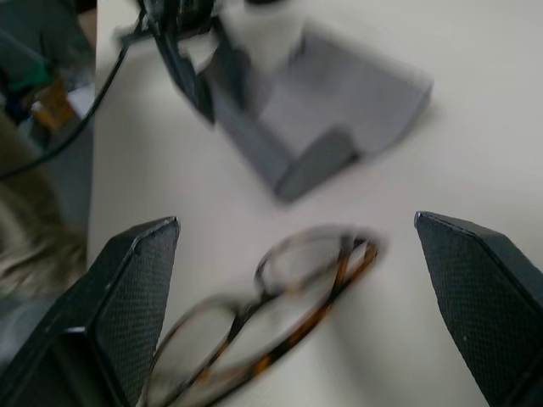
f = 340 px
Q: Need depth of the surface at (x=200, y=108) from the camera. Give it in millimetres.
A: About 223 millimetres
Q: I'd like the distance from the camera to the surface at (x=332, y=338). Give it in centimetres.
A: About 14.3 centimetres
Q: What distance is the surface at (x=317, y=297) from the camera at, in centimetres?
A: About 15.6 centimetres
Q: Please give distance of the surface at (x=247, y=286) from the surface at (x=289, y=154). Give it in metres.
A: About 0.077 metres
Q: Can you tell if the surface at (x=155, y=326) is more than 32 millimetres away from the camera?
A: Yes
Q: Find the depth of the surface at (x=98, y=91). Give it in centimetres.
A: About 32.6 centimetres
